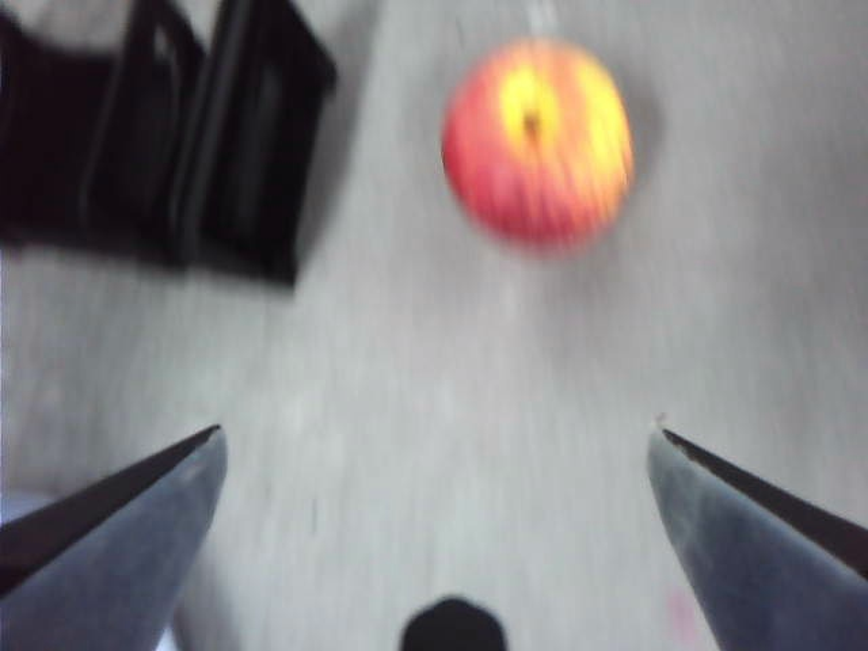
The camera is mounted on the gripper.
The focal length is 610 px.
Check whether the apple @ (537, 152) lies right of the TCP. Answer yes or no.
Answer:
yes
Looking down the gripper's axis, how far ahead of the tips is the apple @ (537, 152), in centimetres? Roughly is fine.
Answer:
11 cm
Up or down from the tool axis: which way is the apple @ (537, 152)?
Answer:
up
